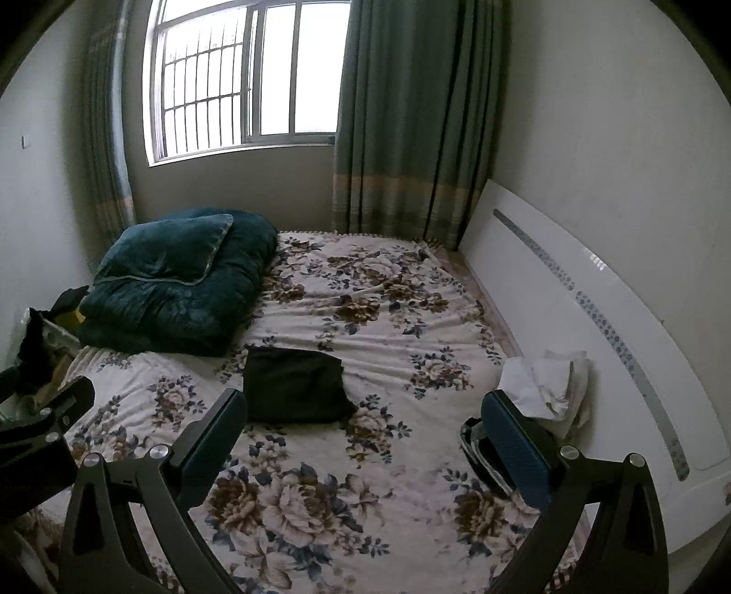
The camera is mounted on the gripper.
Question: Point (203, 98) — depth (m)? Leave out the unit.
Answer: 1.371

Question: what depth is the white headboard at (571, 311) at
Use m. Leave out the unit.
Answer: 0.818

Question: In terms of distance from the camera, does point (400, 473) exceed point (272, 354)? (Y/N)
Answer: N

